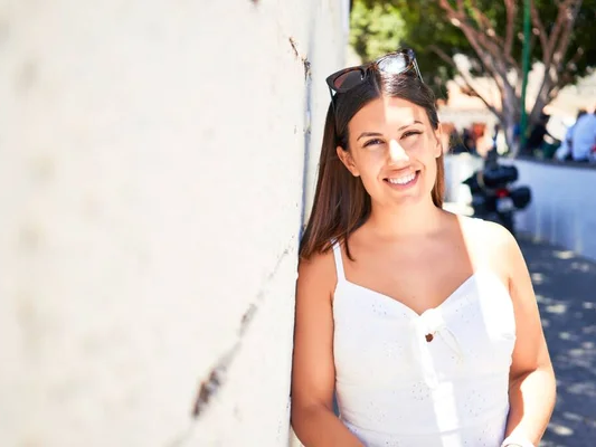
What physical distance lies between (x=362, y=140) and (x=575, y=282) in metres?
7.39

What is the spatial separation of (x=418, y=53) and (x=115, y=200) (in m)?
26.0

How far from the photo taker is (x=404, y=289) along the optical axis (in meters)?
1.85

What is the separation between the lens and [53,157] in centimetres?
46

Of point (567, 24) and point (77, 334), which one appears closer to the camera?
point (77, 334)

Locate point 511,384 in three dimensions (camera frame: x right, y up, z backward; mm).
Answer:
(556, -421, -2045)

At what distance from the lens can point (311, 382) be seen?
181cm

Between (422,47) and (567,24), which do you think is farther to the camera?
(422,47)

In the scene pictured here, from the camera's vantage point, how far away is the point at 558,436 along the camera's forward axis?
15.1 feet

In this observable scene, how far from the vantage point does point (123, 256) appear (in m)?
0.56

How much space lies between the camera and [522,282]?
1.95m

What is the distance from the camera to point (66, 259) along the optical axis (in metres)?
0.48

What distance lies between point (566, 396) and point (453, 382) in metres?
3.82

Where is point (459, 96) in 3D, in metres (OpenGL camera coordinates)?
(8.96, 7.06, -43.76)

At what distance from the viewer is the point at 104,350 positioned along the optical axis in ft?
1.78

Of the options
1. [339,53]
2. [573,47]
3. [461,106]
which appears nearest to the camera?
[339,53]

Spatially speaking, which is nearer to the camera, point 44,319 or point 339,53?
point 44,319

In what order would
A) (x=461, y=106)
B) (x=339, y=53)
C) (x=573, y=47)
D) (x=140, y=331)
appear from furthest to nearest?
1. (x=461, y=106)
2. (x=573, y=47)
3. (x=339, y=53)
4. (x=140, y=331)

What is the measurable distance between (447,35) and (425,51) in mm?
3640

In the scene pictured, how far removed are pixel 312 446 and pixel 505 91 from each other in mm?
19153

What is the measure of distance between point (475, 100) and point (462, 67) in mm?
14741

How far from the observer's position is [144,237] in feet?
1.98

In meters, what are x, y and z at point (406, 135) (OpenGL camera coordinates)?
(0.26, 0.21, -1.87)
